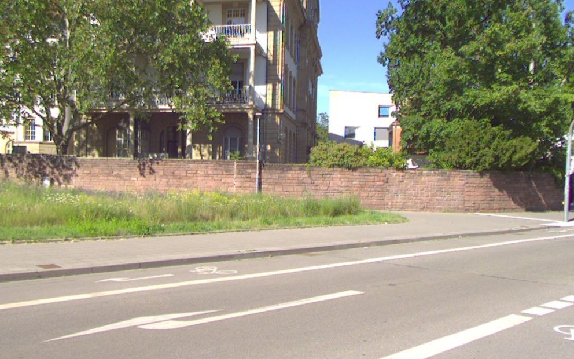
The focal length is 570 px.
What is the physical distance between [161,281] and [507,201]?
30260 mm

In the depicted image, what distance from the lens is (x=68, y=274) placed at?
29.7 ft

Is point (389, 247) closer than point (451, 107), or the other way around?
point (389, 247)

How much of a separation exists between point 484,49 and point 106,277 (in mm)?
30029

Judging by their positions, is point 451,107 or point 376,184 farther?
point 451,107

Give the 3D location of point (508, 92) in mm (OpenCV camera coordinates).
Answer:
(11429, -4397, 32324)

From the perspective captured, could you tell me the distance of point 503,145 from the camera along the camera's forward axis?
108 feet

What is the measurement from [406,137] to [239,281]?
5157cm

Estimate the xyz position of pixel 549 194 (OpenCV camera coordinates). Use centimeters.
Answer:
(1615, 91, 3874)

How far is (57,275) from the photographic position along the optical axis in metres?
9.02

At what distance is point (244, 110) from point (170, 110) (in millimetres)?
5759

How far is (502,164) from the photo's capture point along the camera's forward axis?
35.0 m

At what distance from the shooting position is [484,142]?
3406 cm

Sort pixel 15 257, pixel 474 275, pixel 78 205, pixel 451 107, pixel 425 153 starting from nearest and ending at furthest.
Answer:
pixel 15 257 → pixel 474 275 → pixel 78 205 → pixel 451 107 → pixel 425 153

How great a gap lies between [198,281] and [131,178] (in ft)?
74.6

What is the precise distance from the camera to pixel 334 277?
9.90 metres

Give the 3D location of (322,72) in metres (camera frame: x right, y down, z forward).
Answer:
(4.58, -13.92, 79.87)

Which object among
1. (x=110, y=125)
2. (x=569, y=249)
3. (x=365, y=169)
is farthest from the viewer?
(x=110, y=125)

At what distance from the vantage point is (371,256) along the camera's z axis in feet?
42.5

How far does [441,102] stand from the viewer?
36.9 m

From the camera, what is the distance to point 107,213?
48.9ft

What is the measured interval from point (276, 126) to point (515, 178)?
15918mm

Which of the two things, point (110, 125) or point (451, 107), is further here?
point (110, 125)
